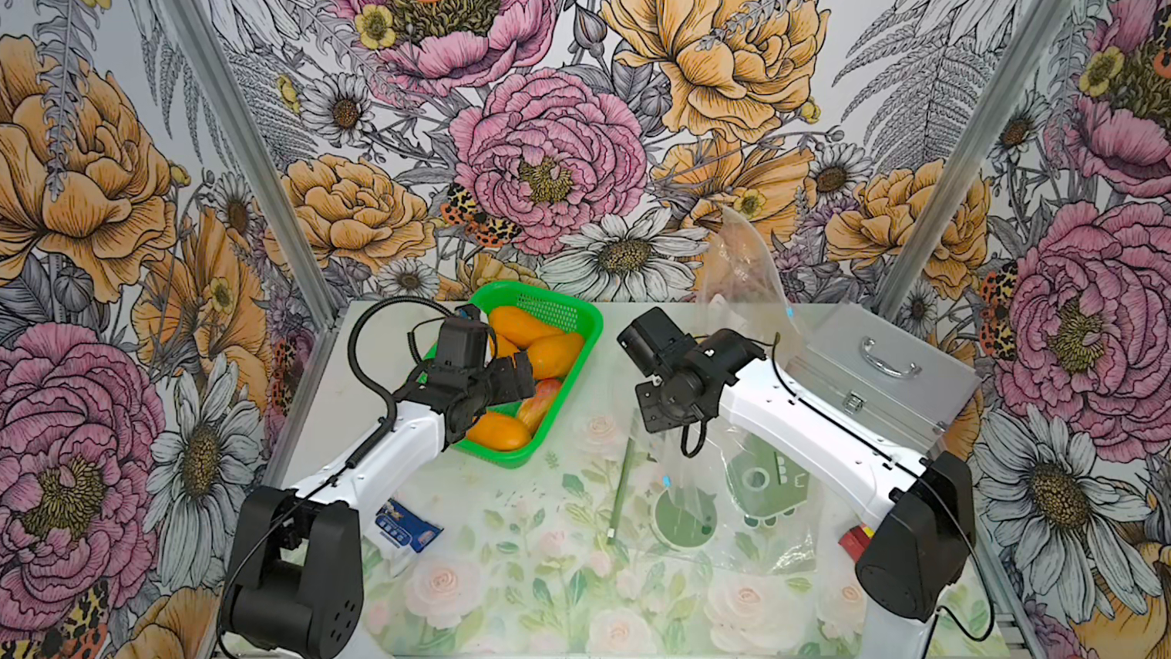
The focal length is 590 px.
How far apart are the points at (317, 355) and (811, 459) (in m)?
1.043
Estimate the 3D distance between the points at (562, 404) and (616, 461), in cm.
14.0
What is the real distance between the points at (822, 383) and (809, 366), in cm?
3.5
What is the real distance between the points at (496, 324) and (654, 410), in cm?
48.3
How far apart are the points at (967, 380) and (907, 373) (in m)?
0.096
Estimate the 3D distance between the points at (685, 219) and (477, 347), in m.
0.563
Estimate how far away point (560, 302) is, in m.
1.144
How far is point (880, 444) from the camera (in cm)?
50.9
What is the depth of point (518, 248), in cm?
116.1
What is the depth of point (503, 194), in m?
1.065
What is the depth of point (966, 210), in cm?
102.5
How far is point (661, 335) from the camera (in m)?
0.661
